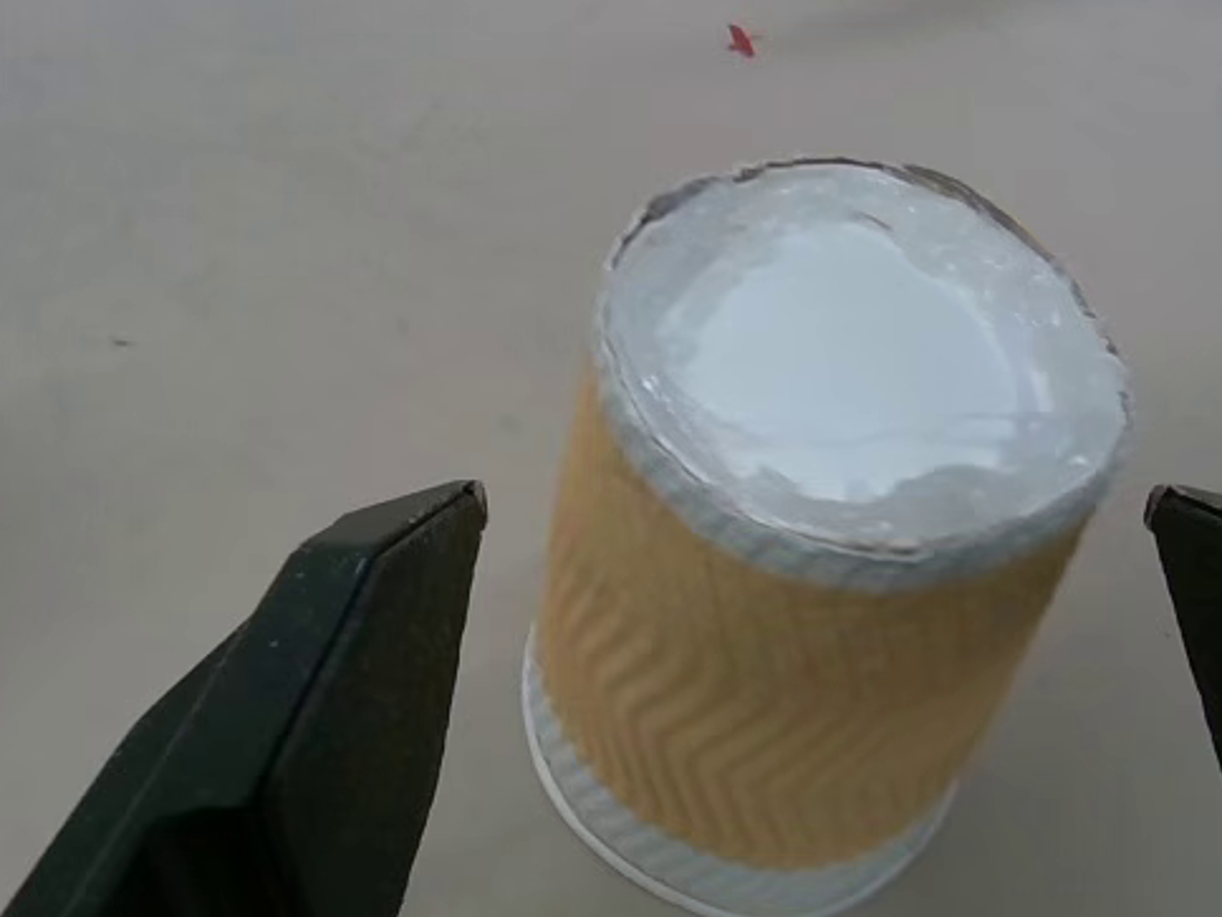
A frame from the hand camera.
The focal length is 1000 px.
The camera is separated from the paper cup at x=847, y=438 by 0.088 m.
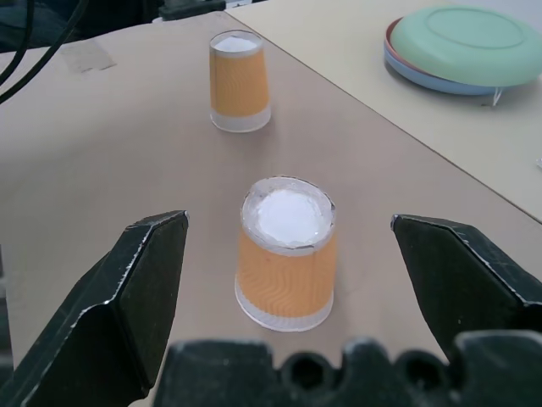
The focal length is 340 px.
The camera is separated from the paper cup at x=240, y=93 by 0.352 m.
